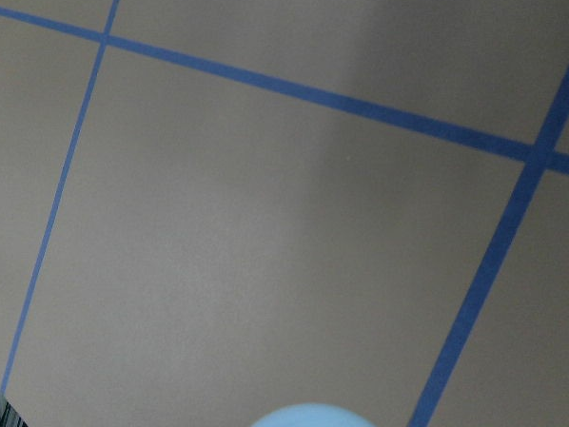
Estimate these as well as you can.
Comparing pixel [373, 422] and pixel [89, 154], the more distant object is pixel [89, 154].
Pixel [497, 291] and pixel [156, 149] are 11.4 inches apart.
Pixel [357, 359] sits 11.3 inches from the camera.
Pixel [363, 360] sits 11.2 inches from the camera.
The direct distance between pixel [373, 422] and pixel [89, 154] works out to 13.9 inches.
